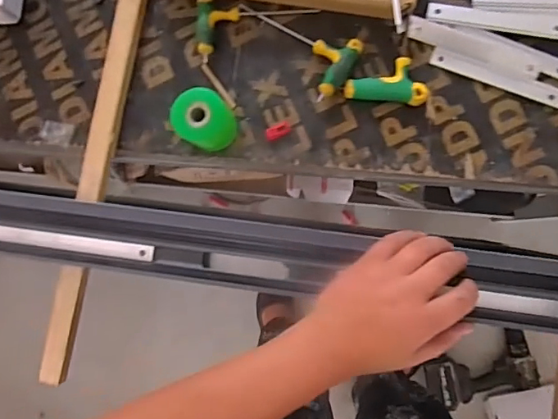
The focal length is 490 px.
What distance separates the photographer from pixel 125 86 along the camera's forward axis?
21.37 inches

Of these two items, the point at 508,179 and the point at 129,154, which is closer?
the point at 508,179

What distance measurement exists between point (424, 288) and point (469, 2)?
1.043 feet

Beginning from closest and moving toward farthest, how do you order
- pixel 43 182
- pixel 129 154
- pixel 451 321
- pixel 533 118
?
pixel 451 321
pixel 533 118
pixel 129 154
pixel 43 182

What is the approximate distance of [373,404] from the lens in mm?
906

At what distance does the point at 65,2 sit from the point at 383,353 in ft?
1.679

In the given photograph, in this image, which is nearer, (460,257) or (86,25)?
(460,257)

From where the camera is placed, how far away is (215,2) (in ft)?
1.745

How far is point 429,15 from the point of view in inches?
20.22

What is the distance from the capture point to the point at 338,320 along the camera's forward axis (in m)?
0.406

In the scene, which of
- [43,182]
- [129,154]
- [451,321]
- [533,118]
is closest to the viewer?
[451,321]

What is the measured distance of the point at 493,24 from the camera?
50.1cm

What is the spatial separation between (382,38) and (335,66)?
61 mm

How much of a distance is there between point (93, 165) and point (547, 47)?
0.494 meters

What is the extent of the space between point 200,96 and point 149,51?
4.69 inches

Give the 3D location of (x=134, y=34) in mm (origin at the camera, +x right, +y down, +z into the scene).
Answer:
(-159, -195, 540)

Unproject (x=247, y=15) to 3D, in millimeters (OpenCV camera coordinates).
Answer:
(-34, -214, 533)

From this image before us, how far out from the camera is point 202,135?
19.29 inches

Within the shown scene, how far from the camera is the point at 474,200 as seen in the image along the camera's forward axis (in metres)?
1.154

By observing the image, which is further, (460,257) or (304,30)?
(304,30)

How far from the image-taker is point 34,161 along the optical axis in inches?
50.78

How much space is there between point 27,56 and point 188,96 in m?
0.231

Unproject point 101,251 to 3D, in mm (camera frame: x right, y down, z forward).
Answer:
(-167, 38, 471)
